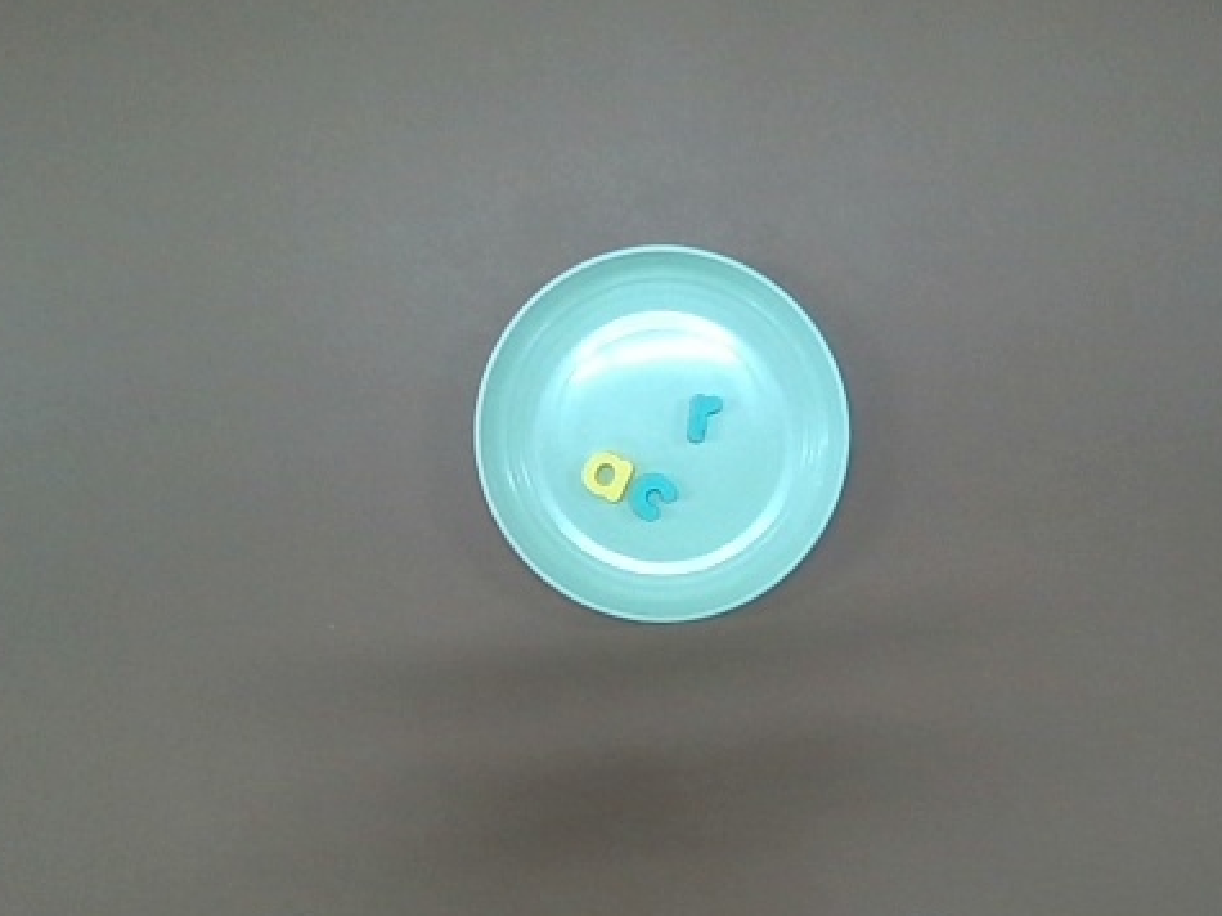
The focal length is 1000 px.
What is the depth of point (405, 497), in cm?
55.2
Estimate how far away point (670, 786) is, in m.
0.580
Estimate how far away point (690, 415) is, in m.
0.541
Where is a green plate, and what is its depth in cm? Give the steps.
Pixel: (659, 410)
Endpoints: (662, 248), (662, 621)
Span in pixels = 621 - 248 = 373 px
Physical span ~ 19.7 cm
Distance = focal length * physical span / span in pixels = 1000 * 19.7 / 373 = 52.8 cm
